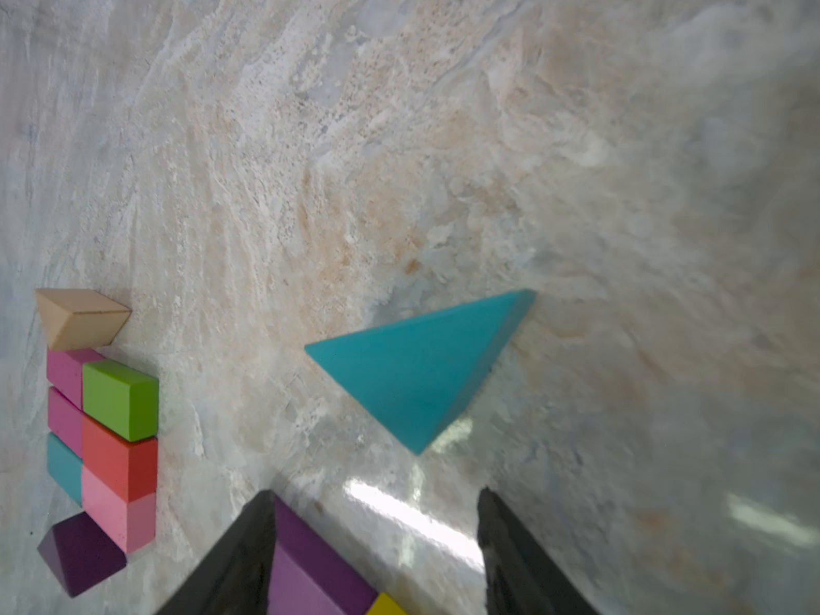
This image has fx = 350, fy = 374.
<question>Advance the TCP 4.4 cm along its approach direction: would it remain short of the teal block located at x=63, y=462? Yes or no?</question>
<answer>Yes.</answer>
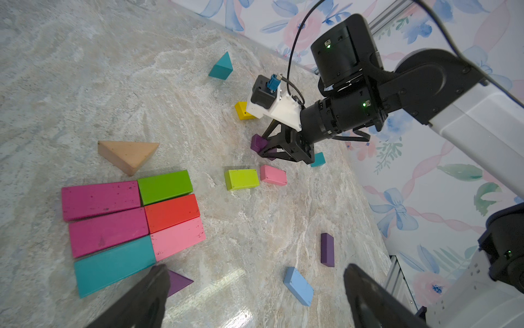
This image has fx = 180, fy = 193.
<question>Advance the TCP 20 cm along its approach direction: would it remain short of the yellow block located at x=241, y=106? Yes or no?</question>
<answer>Yes.</answer>
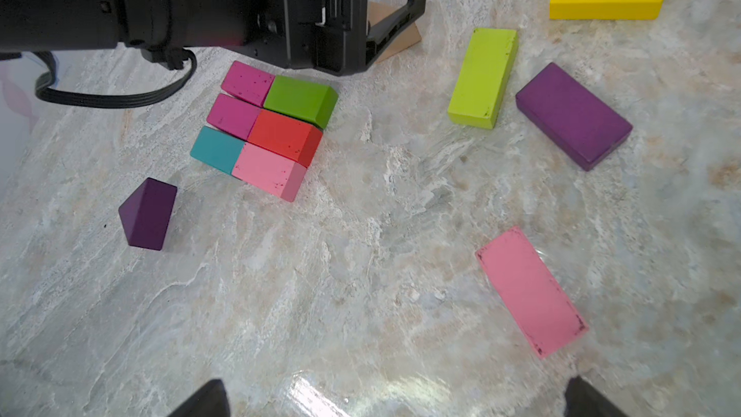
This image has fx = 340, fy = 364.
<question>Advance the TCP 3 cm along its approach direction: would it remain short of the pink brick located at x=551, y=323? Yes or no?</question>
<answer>Yes.</answer>
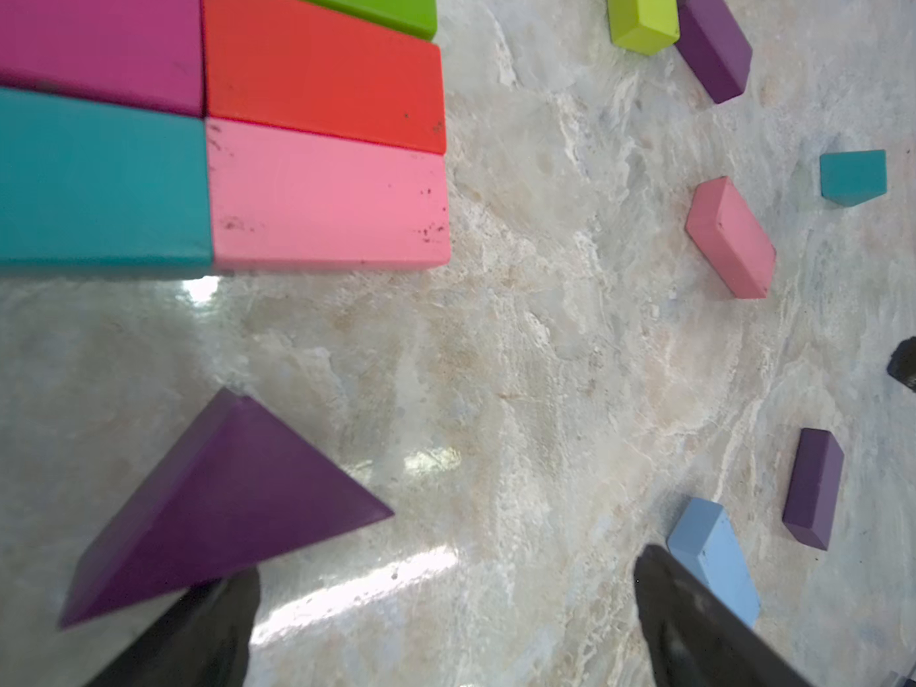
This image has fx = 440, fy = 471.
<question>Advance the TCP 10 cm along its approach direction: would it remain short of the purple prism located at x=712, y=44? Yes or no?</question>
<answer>Yes.</answer>
